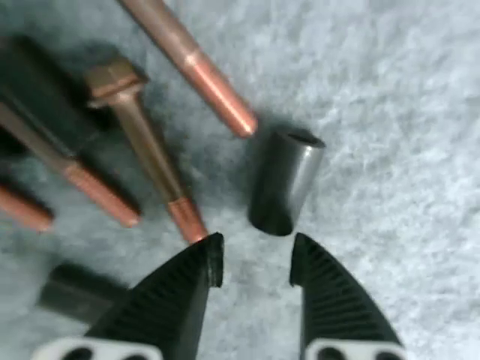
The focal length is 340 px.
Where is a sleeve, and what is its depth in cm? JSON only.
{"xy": [284, 182], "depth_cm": 10.6}
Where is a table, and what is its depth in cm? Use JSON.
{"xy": [398, 113], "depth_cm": 10.9}
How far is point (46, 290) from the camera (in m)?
0.13
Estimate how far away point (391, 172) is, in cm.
11.8
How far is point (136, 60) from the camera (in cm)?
10.3
